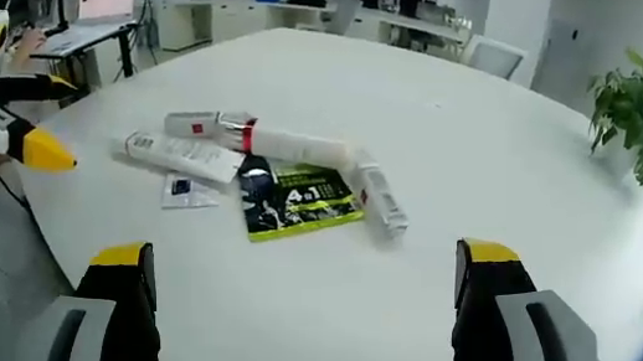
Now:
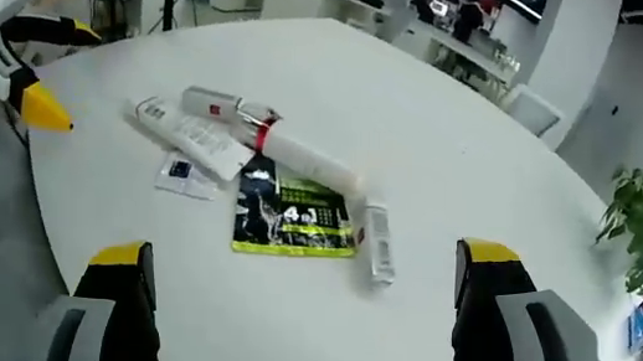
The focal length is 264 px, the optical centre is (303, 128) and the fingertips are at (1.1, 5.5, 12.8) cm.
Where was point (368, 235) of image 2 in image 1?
[370, 192]
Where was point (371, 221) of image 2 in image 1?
[369, 180]
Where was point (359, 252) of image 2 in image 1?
[367, 211]
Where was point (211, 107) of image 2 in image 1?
[193, 126]
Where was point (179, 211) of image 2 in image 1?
[190, 222]
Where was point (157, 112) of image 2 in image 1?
[145, 142]
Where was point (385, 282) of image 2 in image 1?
[401, 227]
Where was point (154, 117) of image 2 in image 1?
[144, 147]
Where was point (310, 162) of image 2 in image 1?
[298, 146]
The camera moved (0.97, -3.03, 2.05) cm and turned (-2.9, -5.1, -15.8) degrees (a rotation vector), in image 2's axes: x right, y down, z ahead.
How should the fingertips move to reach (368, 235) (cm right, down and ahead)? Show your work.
In image 1: (370, 192)
Lens distortion: too large to triangulate
Depth ≈ 22.7 cm
Right of the camera ≈ 6.0 cm
Down from the camera ≈ 10.0 cm
From the fingertips = (right, down, depth) - fingertips = (6.0, 10.0, 22.7) - (1.1, 5.5, 12.8) = (4.9, 4.5, 9.9) cm
Is that point where the fingertips would close? no
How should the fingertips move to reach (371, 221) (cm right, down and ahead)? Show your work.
In image 1: (369, 180)
Lens distortion: too large to triangulate
Depth ≈ 24.0 cm
Right of the camera ≈ 6.6 cm
Down from the camera ≈ 9.1 cm
From the fingertips = (right, down, depth) - fingertips = (6.6, 9.1, 24.0) - (1.1, 5.5, 12.8) = (5.5, 3.6, 11.2) cm
Is that point where the fingertips would close? no
